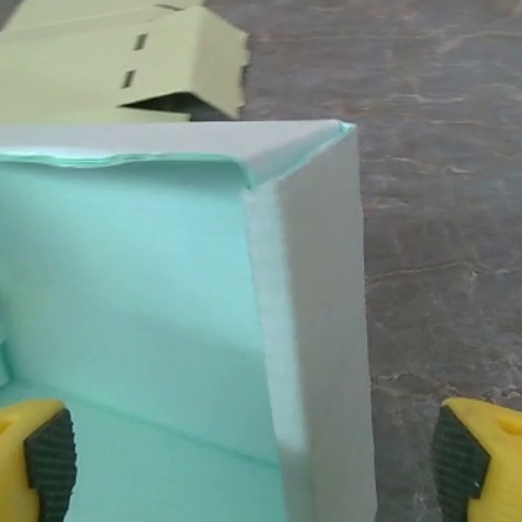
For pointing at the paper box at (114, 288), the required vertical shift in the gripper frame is down.
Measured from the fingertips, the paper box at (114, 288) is 9.6 cm away.
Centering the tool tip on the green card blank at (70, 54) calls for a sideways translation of 13.5 cm left.
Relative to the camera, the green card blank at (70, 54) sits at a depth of 42.3 cm.
